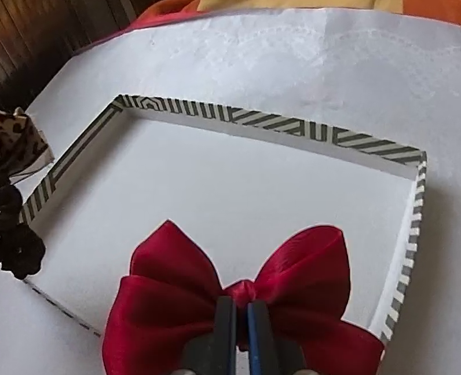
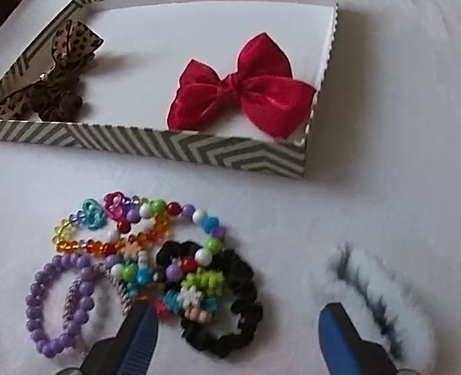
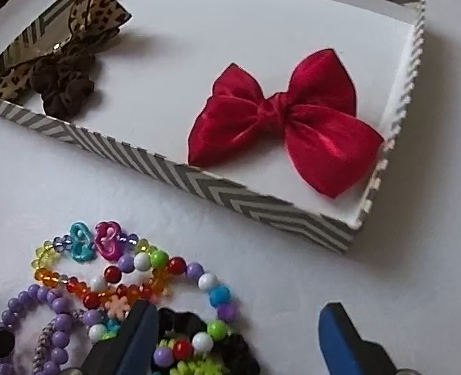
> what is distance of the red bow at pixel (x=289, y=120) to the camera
19.5 cm
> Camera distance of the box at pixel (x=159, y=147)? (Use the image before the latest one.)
24.0 cm
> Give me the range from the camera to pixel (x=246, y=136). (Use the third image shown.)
19.9 cm
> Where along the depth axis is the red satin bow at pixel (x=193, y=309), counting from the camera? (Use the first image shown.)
11.8 cm
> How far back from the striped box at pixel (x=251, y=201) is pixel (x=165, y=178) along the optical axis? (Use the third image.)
3.3 cm
